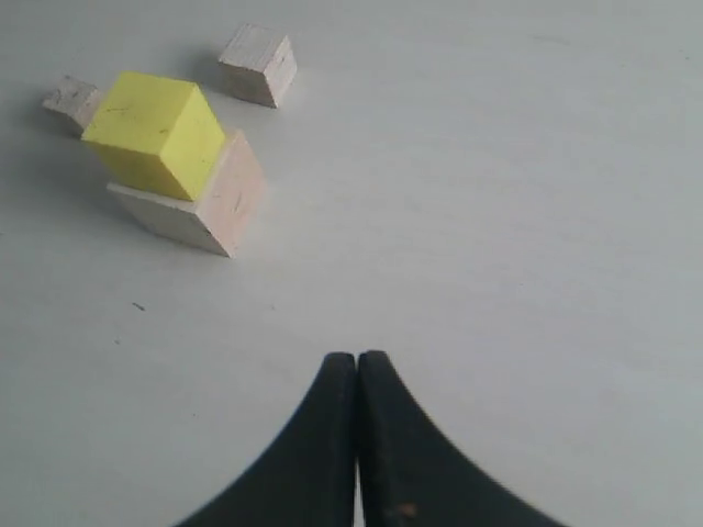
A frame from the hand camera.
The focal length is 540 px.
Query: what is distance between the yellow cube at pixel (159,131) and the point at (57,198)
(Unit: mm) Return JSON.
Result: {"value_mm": 224}
